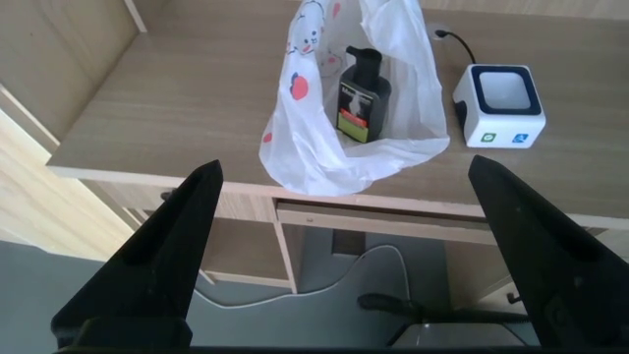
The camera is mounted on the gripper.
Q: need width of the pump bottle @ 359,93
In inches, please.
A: ~2.7 inches
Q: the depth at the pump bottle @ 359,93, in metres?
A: ~0.417 metres
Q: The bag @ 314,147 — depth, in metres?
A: ~0.366 metres
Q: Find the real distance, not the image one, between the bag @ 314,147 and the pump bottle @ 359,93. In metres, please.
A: ~0.107 metres
